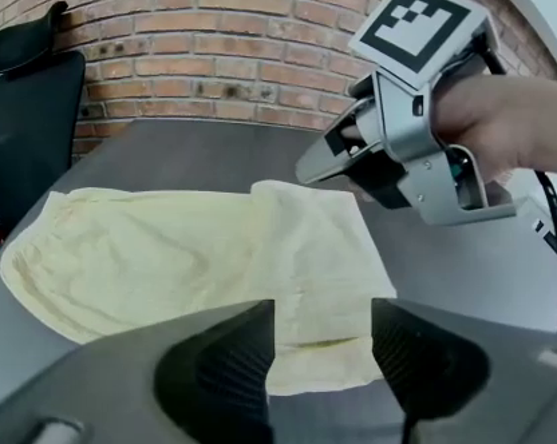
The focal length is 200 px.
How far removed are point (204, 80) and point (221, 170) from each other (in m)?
0.320

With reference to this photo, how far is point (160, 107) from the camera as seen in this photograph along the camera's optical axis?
20.34 inches

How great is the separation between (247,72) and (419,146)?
534mm

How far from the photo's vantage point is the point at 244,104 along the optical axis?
525mm

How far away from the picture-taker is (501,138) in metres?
0.076

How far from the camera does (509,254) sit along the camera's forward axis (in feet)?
0.782

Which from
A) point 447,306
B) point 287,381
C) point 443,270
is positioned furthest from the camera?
point 443,270

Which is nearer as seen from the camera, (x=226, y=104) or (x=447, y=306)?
(x=447, y=306)

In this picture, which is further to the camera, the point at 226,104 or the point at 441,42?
the point at 226,104

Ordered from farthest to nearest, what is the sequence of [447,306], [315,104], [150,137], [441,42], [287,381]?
[315,104] > [150,137] > [447,306] > [287,381] > [441,42]

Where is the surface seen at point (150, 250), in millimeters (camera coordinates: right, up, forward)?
(-144, -33, 220)

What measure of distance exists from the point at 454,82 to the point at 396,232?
0.234 metres

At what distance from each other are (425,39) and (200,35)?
1.839ft

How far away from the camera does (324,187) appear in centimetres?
35.3

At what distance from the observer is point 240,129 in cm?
52.2

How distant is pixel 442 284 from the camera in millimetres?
208

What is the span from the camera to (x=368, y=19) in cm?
9.5

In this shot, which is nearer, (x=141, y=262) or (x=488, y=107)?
(x=488, y=107)

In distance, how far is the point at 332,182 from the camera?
37.0cm

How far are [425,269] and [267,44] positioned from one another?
602 millimetres

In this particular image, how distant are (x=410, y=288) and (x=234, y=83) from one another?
1.979ft

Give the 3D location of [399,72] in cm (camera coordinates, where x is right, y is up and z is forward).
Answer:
(7.1, 9.4, 9.1)

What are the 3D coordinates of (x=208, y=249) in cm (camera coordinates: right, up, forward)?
(-8.0, -3.1, 23.4)
